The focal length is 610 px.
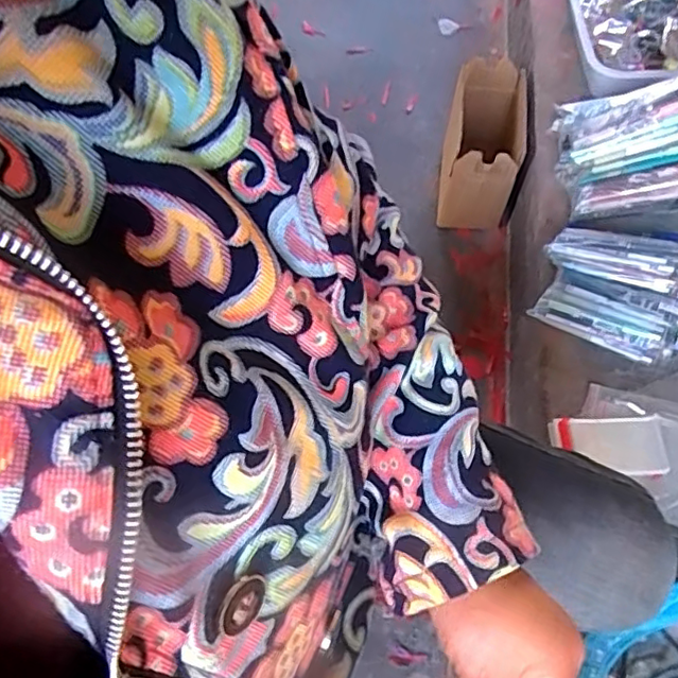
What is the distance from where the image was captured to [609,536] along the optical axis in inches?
17.57

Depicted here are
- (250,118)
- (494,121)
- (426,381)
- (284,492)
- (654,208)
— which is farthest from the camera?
(494,121)

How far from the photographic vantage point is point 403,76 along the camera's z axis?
1361 mm

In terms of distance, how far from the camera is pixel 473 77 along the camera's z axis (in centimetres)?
108.2

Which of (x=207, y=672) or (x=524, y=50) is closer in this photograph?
(x=207, y=672)

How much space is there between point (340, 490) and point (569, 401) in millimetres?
552

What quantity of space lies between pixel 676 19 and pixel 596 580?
35.05 inches

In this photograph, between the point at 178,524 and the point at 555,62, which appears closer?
the point at 178,524

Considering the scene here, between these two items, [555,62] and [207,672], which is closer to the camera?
[207,672]

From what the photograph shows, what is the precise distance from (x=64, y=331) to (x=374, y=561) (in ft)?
0.975

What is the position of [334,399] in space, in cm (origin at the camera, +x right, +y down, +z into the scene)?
(-0.2, 2.6, 26.3)

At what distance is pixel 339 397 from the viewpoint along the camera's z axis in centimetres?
26.5

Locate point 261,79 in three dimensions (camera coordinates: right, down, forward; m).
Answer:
(-0.027, -0.089, 0.206)

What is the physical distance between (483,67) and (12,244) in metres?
1.075

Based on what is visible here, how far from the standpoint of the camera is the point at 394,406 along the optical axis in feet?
1.097

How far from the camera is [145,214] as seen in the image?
19.4cm

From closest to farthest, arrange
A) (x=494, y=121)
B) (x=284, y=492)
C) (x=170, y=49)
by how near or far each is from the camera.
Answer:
(x=170, y=49) < (x=284, y=492) < (x=494, y=121)

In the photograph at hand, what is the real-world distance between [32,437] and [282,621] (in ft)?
0.502

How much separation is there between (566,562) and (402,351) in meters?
0.229

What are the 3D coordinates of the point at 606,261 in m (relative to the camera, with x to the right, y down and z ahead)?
(0.341, -0.099, 0.778)

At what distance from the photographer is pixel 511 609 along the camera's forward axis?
29.6 cm

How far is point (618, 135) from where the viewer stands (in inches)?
31.25

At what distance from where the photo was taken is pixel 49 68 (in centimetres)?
16.5
